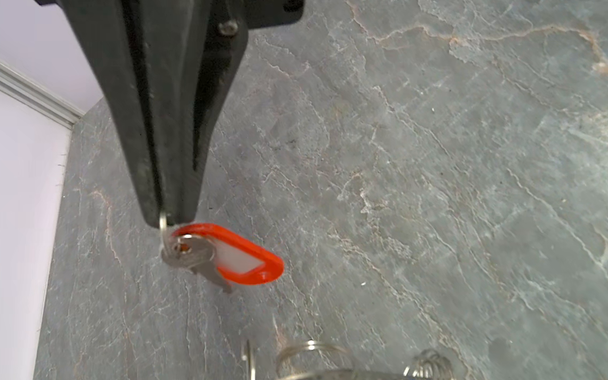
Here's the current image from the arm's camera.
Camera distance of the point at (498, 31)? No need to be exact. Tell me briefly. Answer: 31 cm from the camera.
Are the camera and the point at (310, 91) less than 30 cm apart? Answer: Nope.
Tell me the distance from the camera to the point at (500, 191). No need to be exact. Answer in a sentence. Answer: It's roughly 26 cm from the lens.
